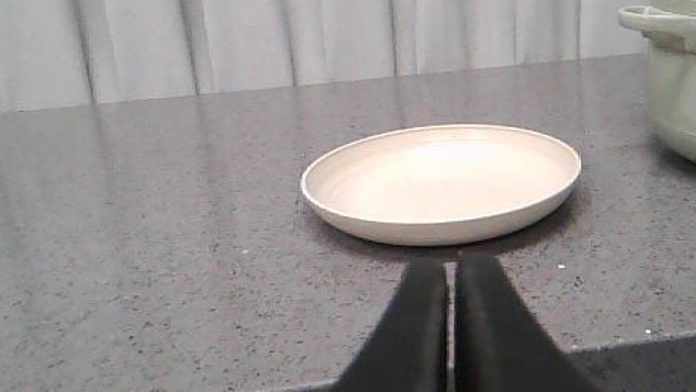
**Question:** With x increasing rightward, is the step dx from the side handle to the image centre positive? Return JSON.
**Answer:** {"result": "no"}

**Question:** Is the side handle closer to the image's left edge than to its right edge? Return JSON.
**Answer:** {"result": "no"}

